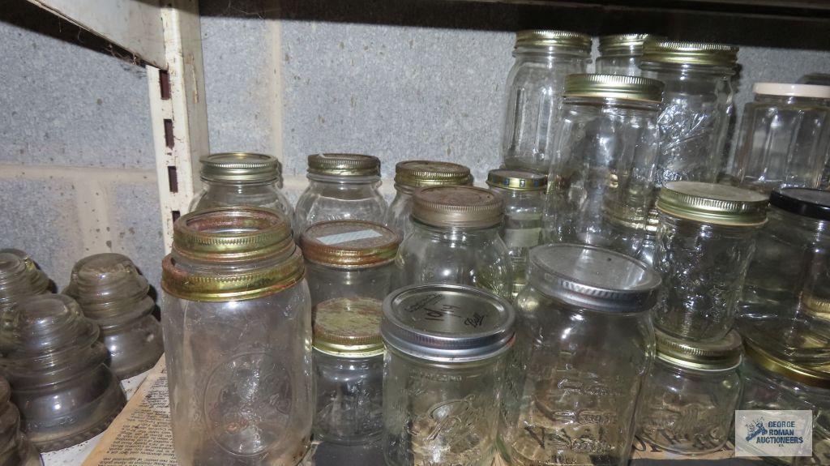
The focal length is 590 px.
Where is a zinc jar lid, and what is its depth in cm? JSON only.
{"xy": [592, 278], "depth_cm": 40.0}
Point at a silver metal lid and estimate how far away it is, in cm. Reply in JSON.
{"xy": [447, 323], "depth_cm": 38.4}
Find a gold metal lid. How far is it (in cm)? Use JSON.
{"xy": [231, 255], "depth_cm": 35.6}
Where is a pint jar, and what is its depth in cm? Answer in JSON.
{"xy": [703, 256], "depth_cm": 45.7}
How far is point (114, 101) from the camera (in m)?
0.607
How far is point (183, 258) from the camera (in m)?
0.366
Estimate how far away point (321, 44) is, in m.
0.586
